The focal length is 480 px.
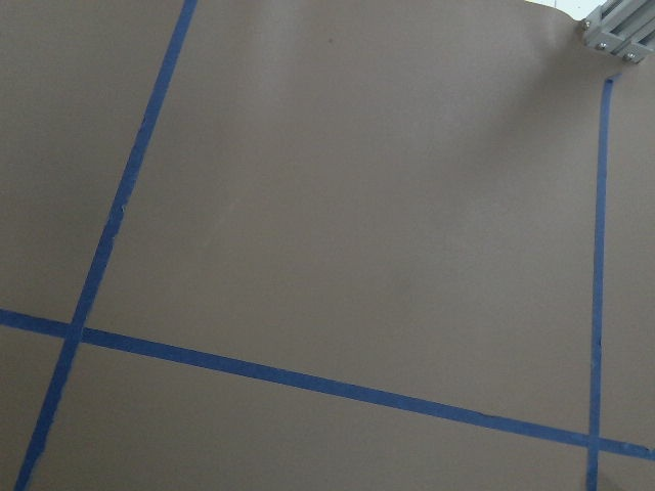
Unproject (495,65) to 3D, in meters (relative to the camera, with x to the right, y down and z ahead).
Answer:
(0.156, -0.170, 0.444)

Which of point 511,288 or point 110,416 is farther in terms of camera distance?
point 511,288

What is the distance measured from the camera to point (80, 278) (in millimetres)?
325

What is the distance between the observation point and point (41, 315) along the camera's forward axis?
0.315m

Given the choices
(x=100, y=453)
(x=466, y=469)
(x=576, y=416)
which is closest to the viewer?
(x=100, y=453)

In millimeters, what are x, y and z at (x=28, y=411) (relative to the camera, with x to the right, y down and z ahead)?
(-190, 104, 300)

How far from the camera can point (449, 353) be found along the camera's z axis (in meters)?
0.370

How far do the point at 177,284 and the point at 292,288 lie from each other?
8.2 cm

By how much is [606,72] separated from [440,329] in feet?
1.051

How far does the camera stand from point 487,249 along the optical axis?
398 mm

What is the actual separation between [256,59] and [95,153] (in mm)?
147

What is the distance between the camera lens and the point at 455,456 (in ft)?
1.155

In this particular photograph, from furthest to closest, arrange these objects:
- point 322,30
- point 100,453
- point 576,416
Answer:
1. point 322,30
2. point 576,416
3. point 100,453

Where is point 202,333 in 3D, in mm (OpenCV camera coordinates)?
(-88, 60, 334)

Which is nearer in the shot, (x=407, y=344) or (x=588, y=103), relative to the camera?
(x=407, y=344)

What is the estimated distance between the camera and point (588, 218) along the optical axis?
42.7 centimetres

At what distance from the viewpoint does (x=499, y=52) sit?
17.64 inches

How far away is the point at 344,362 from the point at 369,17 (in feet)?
0.988

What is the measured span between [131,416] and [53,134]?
0.208 metres

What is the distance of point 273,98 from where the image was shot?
1.272 ft

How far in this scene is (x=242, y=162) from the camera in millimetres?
369

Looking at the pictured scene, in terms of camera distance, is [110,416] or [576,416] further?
[576,416]

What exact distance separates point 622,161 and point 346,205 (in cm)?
27.8
